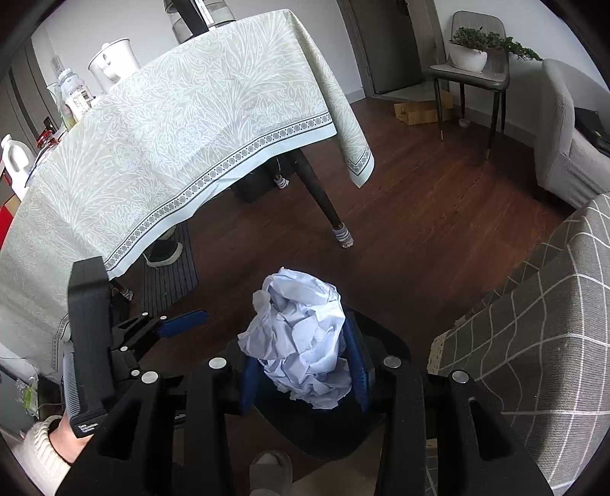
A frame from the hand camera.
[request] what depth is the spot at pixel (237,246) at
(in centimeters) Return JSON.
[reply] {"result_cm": 98.4}
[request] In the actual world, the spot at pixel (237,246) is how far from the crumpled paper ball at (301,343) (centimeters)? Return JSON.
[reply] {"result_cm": 94.6}
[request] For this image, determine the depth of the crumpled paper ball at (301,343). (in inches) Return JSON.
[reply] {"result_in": 3.4}
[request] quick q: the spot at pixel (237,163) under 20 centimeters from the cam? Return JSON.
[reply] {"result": false}
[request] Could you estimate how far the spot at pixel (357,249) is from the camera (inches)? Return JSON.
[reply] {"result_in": 30.8}
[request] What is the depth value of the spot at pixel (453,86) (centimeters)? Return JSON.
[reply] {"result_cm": 101.6}
